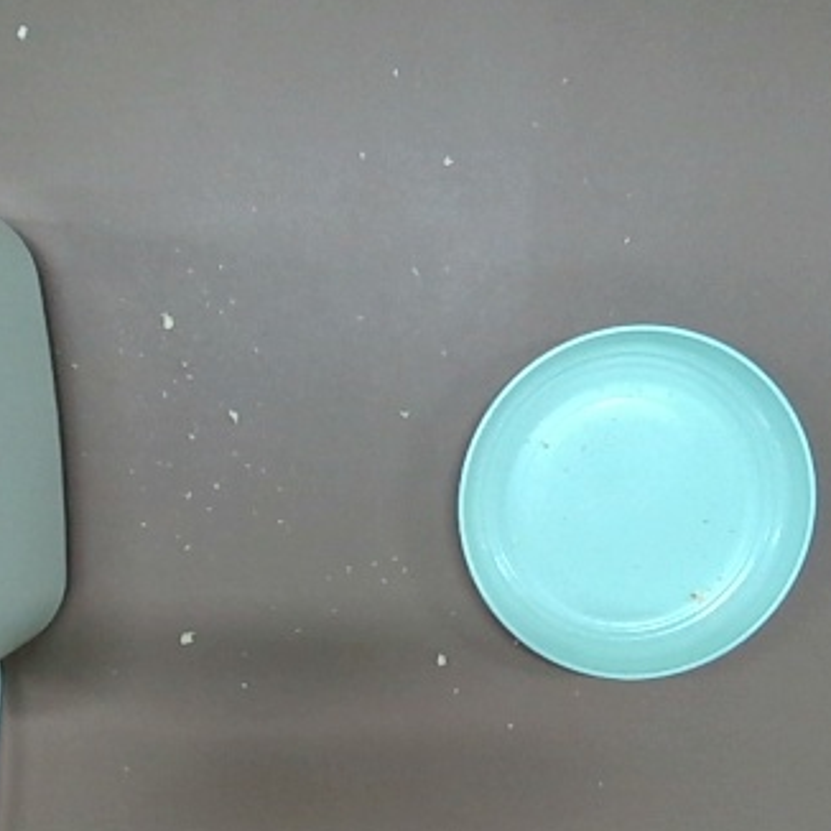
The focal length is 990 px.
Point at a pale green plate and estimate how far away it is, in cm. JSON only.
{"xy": [635, 493], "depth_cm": 56.5}
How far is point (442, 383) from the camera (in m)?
0.565
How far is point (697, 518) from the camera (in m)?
0.565
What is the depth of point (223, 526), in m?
0.579
